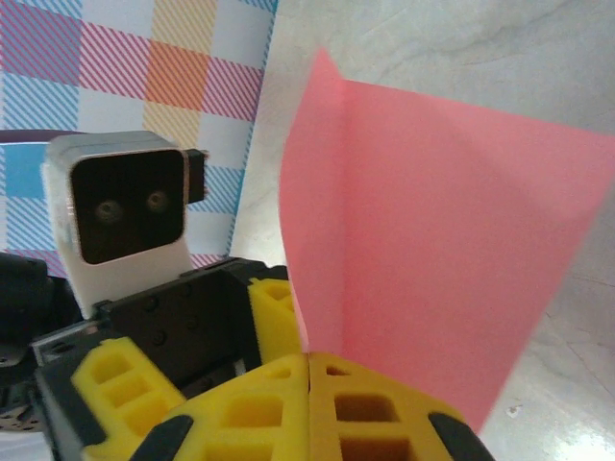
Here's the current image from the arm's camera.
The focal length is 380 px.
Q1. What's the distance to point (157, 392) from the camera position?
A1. 10.4 centimetres

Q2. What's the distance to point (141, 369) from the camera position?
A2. 11.2 centimetres

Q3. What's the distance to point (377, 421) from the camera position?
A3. 7.2 centimetres

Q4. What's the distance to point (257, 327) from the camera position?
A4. 16.1 centimetres

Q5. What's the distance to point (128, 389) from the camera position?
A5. 10.6 centimetres

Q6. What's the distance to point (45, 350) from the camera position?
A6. 12.8 centimetres

